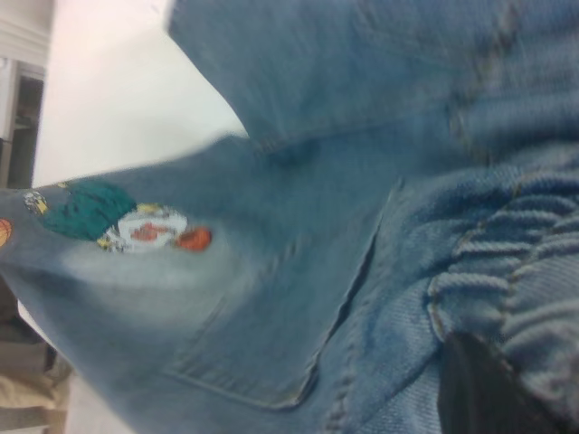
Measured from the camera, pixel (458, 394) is 10cm away.
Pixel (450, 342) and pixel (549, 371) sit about 2cm from each other.
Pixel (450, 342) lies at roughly 12cm from the camera.
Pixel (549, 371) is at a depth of 10cm.
